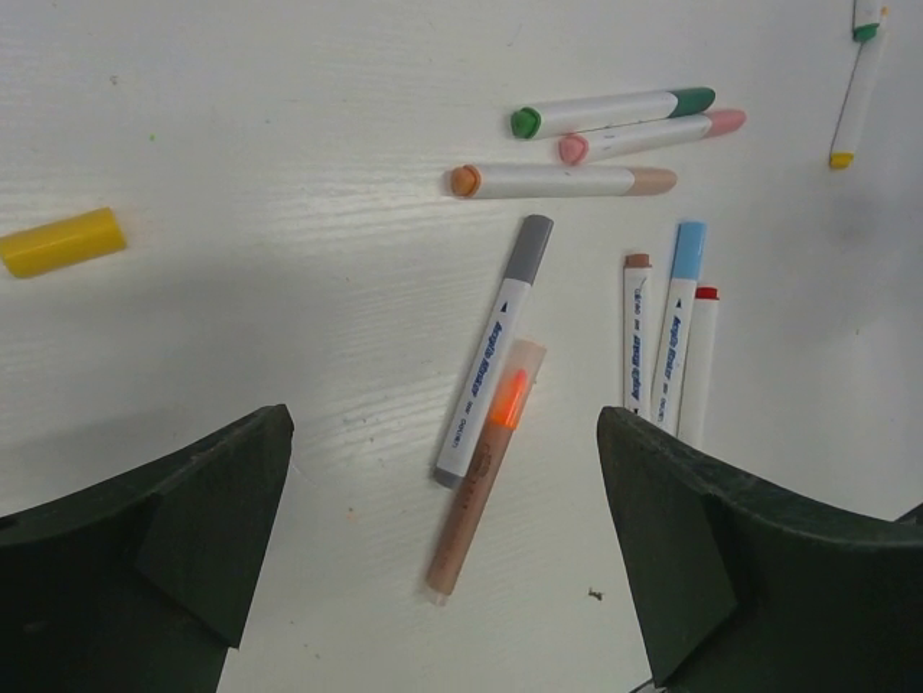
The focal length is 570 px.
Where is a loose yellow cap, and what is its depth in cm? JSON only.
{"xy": [62, 240], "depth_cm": 15.9}
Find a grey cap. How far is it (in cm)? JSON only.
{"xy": [532, 243], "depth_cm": 24.1}
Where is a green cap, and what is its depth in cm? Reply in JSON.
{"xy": [692, 98], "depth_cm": 27.7}
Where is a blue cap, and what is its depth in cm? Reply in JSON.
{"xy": [691, 246], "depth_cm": 29.2}
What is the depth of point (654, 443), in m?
0.110
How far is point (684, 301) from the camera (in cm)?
29.3
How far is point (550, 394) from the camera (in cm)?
26.4
